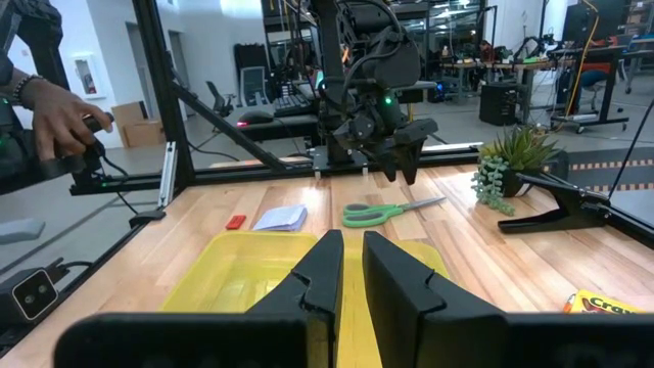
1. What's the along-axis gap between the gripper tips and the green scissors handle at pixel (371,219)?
40 cm
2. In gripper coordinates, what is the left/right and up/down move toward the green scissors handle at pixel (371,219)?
7 cm right, 19 cm down
